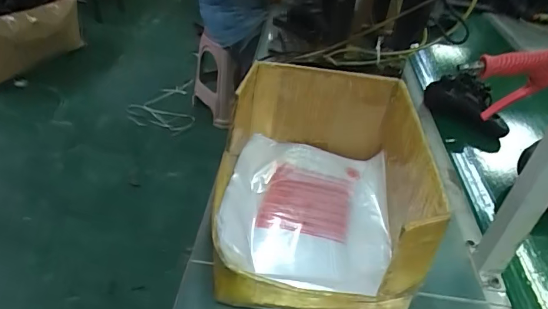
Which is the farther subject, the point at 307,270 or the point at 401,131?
the point at 401,131

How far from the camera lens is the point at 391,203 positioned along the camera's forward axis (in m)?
0.794

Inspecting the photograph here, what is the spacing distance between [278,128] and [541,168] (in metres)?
0.504

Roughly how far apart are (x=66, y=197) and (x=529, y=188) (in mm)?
1748

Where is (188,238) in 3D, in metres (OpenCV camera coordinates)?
(-0.323, 0.318, 1.600)

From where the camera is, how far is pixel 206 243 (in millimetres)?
703

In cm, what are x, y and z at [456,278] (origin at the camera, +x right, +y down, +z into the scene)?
(33.1, 22.4, 76.3)

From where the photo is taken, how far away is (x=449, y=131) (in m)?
1.214

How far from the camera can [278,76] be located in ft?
2.789

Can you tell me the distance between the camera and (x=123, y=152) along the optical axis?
192.4 centimetres

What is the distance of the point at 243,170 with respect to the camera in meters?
0.875

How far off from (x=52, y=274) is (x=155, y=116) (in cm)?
83.4

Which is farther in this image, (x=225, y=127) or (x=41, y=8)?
(x=41, y=8)

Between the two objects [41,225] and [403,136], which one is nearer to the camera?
[403,136]

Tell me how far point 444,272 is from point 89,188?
1528 mm

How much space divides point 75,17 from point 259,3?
1.214 meters

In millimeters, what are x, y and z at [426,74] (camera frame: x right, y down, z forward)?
(509, -266, 1414)

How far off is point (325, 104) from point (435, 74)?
2.410ft

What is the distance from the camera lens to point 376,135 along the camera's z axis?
903 mm

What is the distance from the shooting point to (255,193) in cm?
82.7

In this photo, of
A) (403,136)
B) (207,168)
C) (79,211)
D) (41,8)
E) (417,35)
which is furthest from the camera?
(41,8)

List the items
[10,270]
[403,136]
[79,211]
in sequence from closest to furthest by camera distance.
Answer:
[403,136] < [10,270] < [79,211]

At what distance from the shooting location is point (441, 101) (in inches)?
47.81
